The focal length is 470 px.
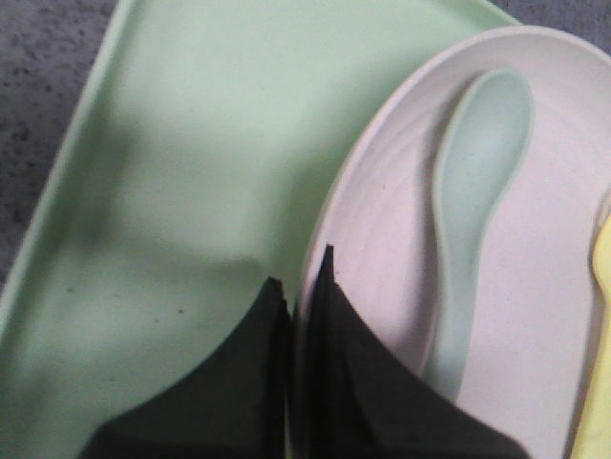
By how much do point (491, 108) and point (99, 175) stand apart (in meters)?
0.138

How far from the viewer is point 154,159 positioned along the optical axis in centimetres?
13.6

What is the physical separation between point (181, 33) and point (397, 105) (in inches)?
2.76

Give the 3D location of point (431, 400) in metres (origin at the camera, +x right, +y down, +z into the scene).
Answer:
(0.019, 0.029, 0.072)

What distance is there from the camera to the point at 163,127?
0.139 m

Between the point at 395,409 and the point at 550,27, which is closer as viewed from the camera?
the point at 395,409

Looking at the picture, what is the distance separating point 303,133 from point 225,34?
40 mm

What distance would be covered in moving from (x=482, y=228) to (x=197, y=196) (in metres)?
0.112

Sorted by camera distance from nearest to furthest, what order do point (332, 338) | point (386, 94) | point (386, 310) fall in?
point (332, 338) → point (386, 310) → point (386, 94)

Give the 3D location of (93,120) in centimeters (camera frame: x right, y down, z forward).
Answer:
(-5.6, -2.3, 12.3)

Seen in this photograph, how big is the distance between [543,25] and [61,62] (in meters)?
0.233

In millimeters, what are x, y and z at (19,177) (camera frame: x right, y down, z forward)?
(-73, -8, 119)

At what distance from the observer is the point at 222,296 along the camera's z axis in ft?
0.455

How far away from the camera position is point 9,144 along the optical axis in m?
0.119

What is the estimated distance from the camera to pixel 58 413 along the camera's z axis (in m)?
0.114

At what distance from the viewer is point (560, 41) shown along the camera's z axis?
16.8 centimetres

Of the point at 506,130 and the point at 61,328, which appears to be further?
the point at 506,130

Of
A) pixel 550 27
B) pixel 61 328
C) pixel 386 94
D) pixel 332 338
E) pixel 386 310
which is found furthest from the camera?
pixel 550 27

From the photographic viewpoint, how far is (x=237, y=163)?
14.8 centimetres

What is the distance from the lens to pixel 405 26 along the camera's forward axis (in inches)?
7.63

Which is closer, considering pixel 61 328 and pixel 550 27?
pixel 61 328

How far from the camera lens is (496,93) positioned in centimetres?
17.7

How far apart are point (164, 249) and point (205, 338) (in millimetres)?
28
